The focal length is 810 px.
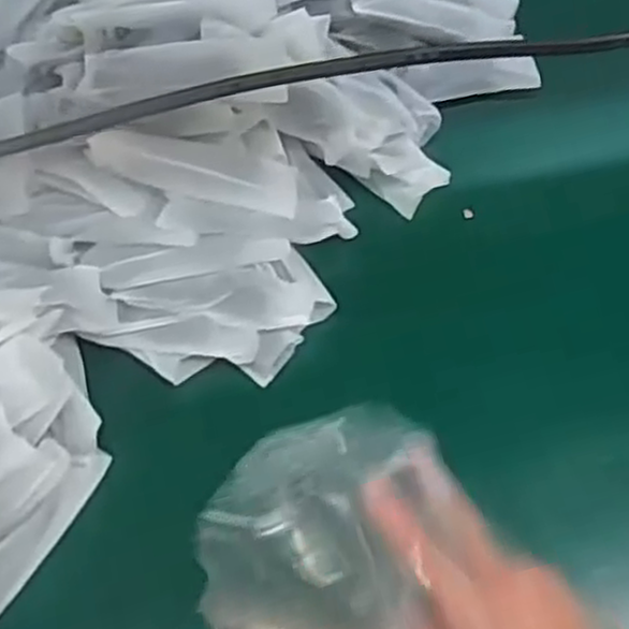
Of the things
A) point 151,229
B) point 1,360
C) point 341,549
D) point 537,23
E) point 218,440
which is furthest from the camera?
point 218,440

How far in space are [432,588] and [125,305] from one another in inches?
12.05

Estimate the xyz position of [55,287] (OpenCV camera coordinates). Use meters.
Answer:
(-0.180, -0.024, 0.582)

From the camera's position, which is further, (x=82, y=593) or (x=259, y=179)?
(x=82, y=593)

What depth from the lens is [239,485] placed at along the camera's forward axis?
1.652 feet

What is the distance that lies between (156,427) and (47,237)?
0.673 ft

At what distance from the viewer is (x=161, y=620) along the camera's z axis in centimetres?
71.2

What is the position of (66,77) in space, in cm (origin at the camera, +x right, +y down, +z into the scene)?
(-19.4, -18.7, 61.9)

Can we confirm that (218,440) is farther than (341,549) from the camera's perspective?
Yes

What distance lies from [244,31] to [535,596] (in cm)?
45.3

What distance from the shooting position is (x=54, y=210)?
2.005 feet

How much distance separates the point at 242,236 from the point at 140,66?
0.149 m

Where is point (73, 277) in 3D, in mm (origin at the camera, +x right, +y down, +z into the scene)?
(-168, -30, 582)

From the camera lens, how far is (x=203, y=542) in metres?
0.508

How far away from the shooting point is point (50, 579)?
0.688m

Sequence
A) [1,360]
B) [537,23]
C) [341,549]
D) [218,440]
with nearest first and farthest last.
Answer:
1. [341,549]
2. [1,360]
3. [537,23]
4. [218,440]

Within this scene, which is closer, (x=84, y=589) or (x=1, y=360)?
(x=1, y=360)

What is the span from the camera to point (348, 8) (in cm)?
70.2

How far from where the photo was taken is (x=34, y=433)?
57.8 centimetres

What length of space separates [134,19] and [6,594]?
41.6cm

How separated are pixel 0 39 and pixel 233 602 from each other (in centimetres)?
48.5

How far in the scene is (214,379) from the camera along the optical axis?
0.748 metres

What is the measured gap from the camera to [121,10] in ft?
2.041
